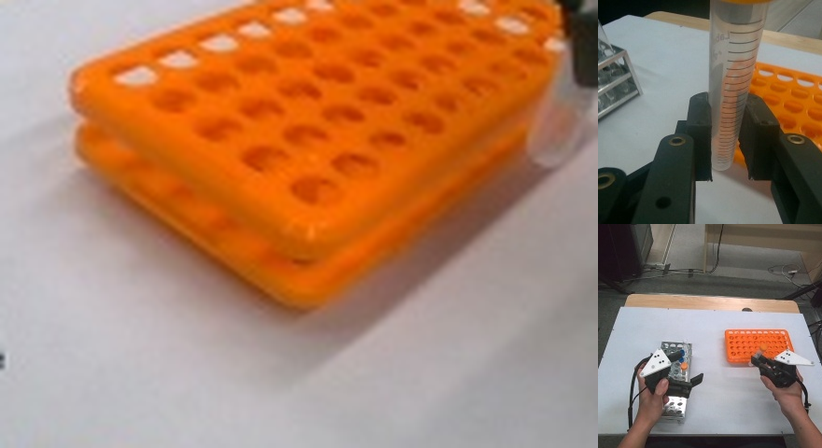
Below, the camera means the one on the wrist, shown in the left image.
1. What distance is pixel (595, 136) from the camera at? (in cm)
45.2 centimeters
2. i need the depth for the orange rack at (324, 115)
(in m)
0.343 meters
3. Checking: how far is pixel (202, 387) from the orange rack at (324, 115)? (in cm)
11.3 centimeters
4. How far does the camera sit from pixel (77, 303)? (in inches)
12.3 inches
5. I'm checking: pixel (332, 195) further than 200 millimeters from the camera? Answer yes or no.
yes
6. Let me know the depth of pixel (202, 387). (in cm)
29.3 centimeters
